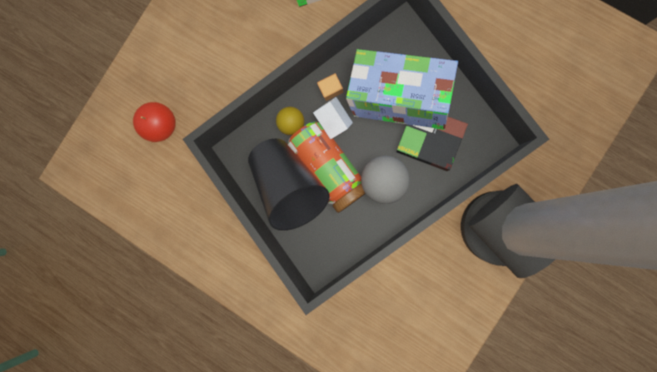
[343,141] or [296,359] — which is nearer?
[343,141]

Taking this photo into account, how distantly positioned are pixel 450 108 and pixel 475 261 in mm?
231

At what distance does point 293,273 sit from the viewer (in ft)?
2.089

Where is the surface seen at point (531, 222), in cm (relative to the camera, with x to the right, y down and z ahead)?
(20.6, 3.7, 44.6)

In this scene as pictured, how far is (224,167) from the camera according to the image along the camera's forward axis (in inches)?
26.91

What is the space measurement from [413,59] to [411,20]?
13.7 centimetres

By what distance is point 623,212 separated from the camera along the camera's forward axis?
30.2cm

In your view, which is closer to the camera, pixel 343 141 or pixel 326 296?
pixel 326 296

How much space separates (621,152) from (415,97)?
119.8 centimetres

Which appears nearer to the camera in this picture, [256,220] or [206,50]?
[256,220]

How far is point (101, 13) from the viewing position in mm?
1621

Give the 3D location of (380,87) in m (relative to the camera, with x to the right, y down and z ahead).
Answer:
(0.068, -0.128, 0.574)

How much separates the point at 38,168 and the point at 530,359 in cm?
182.5

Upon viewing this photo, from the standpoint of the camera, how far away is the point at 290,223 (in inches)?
24.02

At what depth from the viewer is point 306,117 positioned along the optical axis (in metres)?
0.683

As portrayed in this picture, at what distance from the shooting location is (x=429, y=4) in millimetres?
609

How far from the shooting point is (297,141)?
0.623 meters
